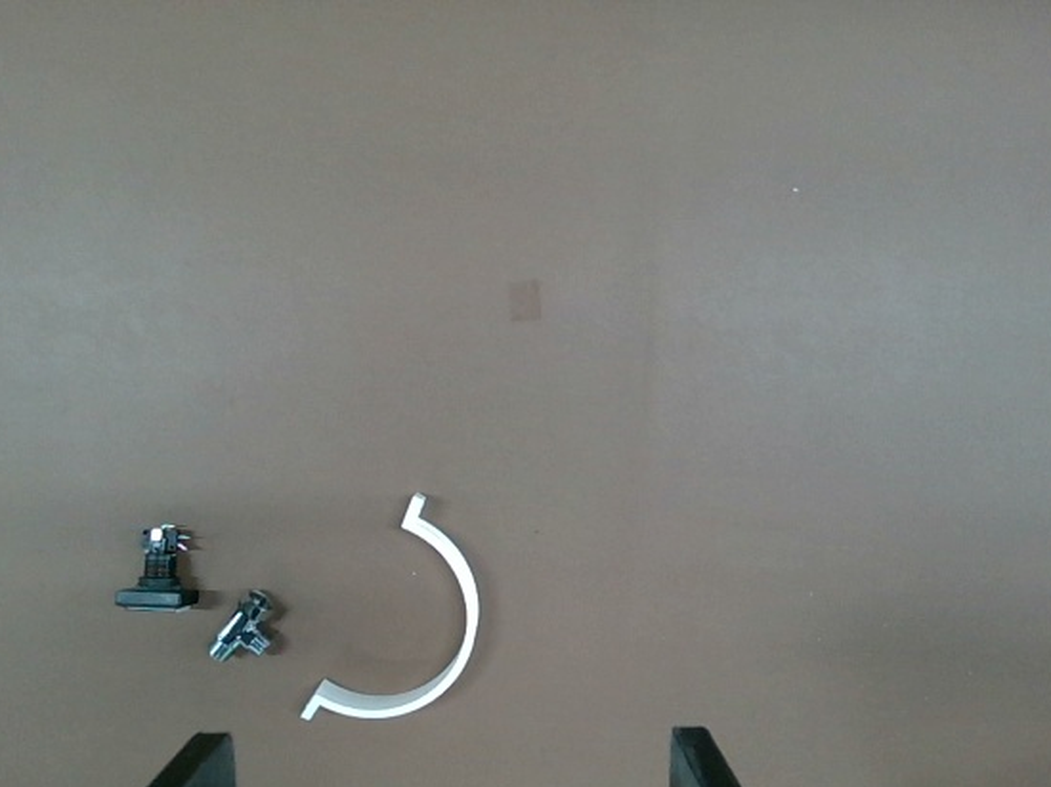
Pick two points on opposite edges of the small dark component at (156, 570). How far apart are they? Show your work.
Physical size: about 6.2 cm
Edges: (156, 528), (156, 610)
Apparent size = 610 - 528 = 82 px
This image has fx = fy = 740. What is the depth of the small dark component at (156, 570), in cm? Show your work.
Depth = focal length * physical size / apparent size = 740 * 6.2 / 82 = 56.0 cm
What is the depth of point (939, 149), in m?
0.534
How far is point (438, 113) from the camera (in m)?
0.538
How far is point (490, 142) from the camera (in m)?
0.540
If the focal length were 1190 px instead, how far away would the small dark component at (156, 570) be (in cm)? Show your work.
Depth = focal length * physical size / apparent size = 1190 * 6.2 / 82 = 90.0 cm
